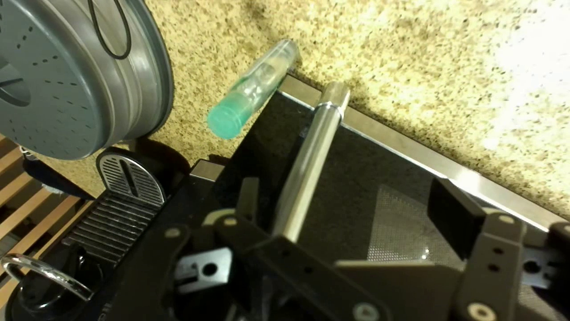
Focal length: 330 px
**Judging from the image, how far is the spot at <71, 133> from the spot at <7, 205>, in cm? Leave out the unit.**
78.4

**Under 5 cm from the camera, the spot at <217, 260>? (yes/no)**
no

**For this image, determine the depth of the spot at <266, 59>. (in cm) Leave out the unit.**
24.9

